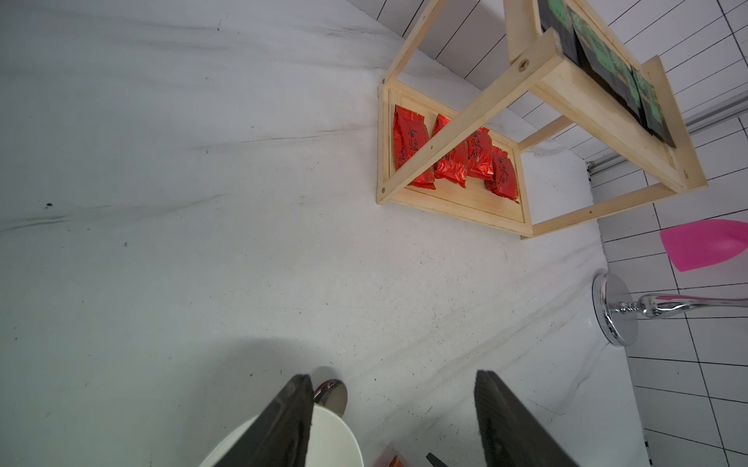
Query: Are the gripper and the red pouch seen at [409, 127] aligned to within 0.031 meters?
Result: nope
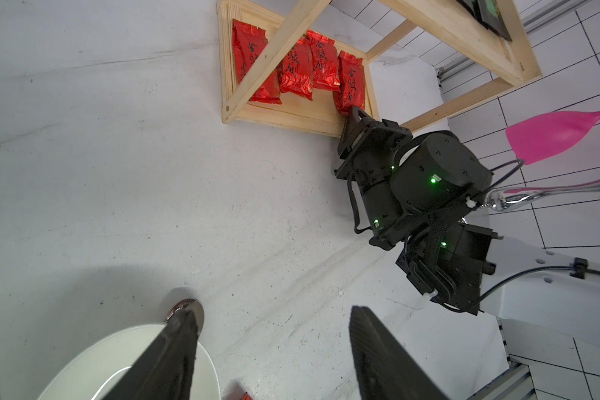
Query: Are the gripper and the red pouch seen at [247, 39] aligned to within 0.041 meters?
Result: nope
